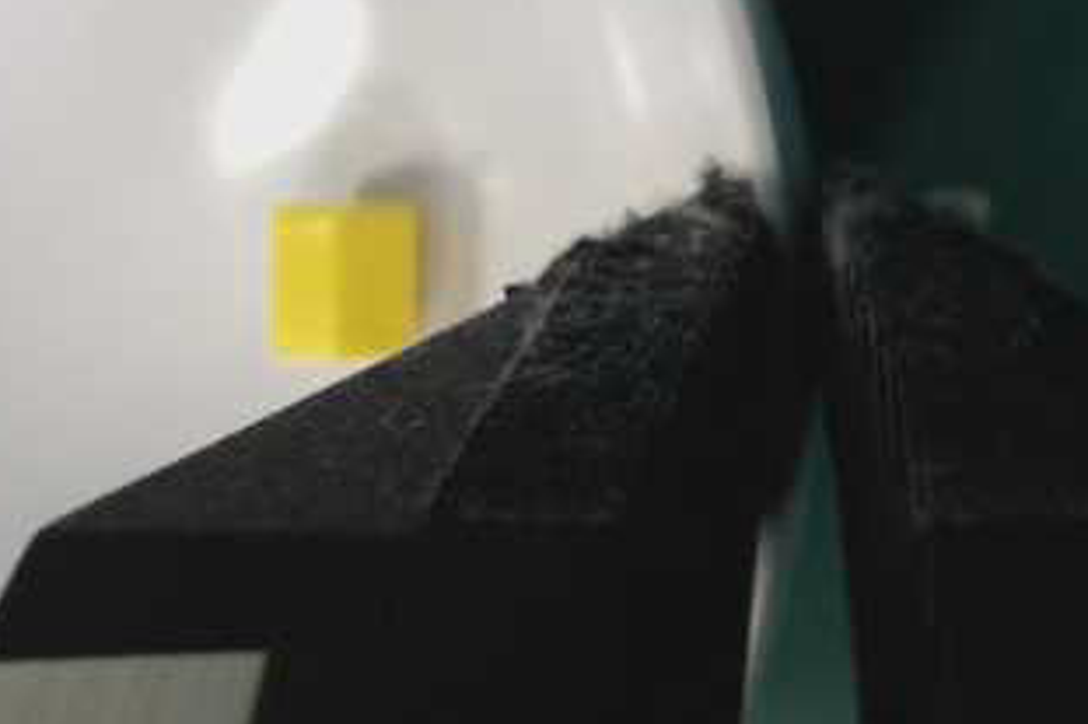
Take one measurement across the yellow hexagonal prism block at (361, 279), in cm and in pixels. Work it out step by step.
Real size: about 1.4 cm
Opposite edges: (271, 279), (421, 279)
Apparent size = 421 - 271 = 150 px
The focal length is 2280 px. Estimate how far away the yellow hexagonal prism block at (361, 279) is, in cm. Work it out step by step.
Depth = focal length * real size / apparent size = 2280 * 1.4 / 150 = 21.3 cm
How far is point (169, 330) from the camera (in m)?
0.235
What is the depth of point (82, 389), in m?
0.237
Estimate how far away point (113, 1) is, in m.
0.232
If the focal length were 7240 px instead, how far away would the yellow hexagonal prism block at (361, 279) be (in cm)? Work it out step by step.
Depth = focal length * real size / apparent size = 7240 * 1.4 / 150 = 67.6 cm
